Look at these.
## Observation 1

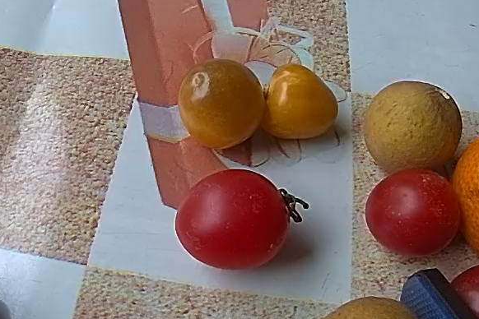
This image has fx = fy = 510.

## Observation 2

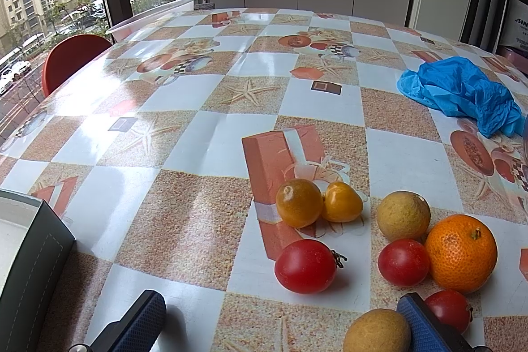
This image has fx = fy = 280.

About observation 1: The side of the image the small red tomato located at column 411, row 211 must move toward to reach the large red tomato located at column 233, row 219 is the left.
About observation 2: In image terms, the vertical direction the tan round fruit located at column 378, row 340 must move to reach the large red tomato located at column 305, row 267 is up.
